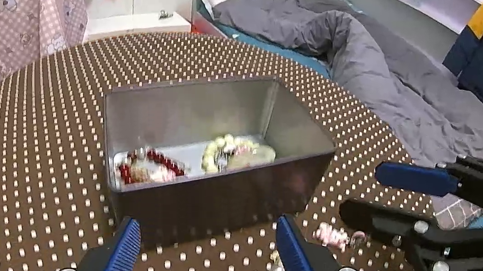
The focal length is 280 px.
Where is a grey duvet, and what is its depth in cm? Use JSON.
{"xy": [366, 50], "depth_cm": 81.8}
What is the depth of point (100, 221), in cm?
18.6
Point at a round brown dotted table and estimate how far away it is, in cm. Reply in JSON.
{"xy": [23, 187], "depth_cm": 19.5}
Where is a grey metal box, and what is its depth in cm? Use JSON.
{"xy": [220, 196], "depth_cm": 15.6}
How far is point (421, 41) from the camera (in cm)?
124.6
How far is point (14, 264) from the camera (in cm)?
14.8
